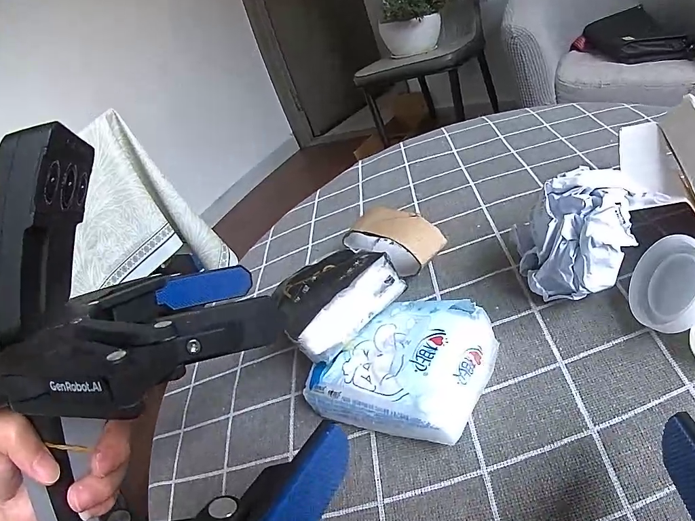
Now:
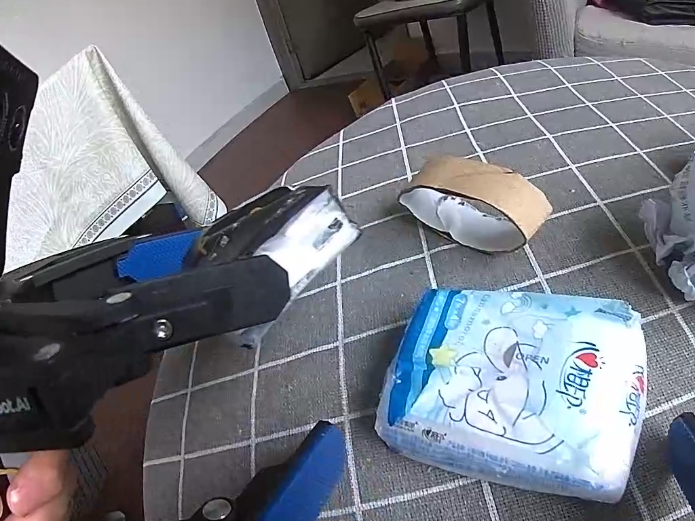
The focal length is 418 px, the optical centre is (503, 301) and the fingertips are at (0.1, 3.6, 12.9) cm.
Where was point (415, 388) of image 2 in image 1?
[329, 365]
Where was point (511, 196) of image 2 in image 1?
[414, 233]
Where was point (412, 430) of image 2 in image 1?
[323, 392]
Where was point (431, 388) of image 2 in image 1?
[337, 364]
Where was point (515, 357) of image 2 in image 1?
[390, 341]
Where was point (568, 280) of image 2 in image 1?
[457, 293]
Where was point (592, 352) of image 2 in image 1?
[440, 335]
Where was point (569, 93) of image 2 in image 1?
[500, 144]
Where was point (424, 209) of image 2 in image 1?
[362, 249]
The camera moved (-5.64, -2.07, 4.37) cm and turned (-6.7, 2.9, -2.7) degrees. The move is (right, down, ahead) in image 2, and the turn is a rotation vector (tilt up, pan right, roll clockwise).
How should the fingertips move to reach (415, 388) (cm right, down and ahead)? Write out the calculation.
Same point in image 1: (329, 365)
Lens distortion: too large to triangulate
Depth ≈ 11.5 cm
Right of the camera = (x − centre x) × depth / focal length = (415 − 503) × 11.5 / 418 = -2.4 cm
Down from the camera = (y − centre y) × depth / focal length = (388 − 301) × 11.5 / 418 = 2.4 cm
From the fingertips = (right, down, depth) − fingertips = (-2.4, 2.4, 11.5) − (0.1, 3.6, 12.9) = (-2.5, -1.2, -1.4) cm
If I closed now, would that point be between the fingertips? maybe
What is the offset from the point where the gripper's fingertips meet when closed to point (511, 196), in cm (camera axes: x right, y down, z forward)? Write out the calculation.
Same point in image 1: (414, 233)
Lens distortion: small
With the camera's turn undone = (414, 233) rotated by (6.7, -2.9, 2.7) degrees = (393, 176)
Disparity in x = 393 − 511 = -118 px
Pixels from centre = 393 − 503 = -110 px
Depth = (focal length × move right − pixels from centre × move ahead) / disparity = (418 × (-5.64) − (-110) × 4.37) / (-118) = (-2357.52 − (-480.7)) / (-118) = -1876.82 / (-118) = 15.9 cm
Right of the camera = (x − centre x) × depth / focal length = (511 − 503) × 15.9 / 418 = 0.3 cm
Down from the camera = (y − centre y) × depth / focal length = (196 − 301) × 15.9 / 418 = -4.0 cm
From the fingertips = (right, down, depth) − fingertips = (0.3, -4.0, 15.9) − (0.1, 3.6, 12.9) = (0.2, -7.6, 3.0) cm
If I closed now, would that point be between the fingertips? no
